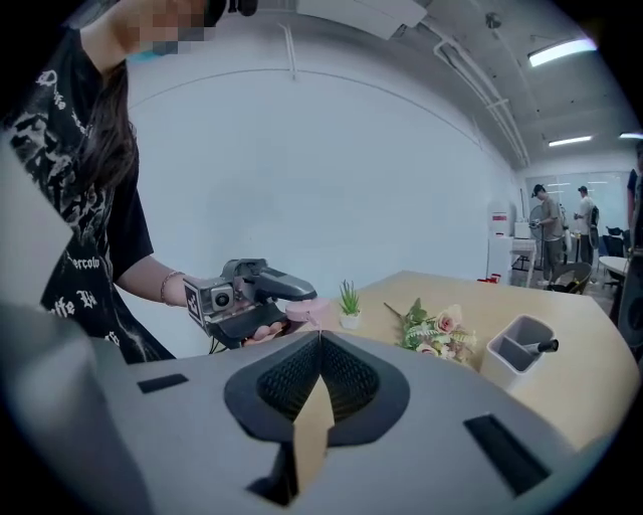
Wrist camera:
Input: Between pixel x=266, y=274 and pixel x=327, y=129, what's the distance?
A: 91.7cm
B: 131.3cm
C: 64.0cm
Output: A
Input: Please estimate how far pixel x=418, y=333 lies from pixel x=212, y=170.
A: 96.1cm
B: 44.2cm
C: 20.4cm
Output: A
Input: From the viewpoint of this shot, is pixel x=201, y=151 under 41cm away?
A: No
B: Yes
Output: A
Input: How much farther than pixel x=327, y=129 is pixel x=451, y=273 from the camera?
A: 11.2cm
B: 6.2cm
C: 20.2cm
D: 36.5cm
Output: D
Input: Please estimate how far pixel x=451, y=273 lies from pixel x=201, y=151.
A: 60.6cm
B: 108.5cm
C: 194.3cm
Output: C
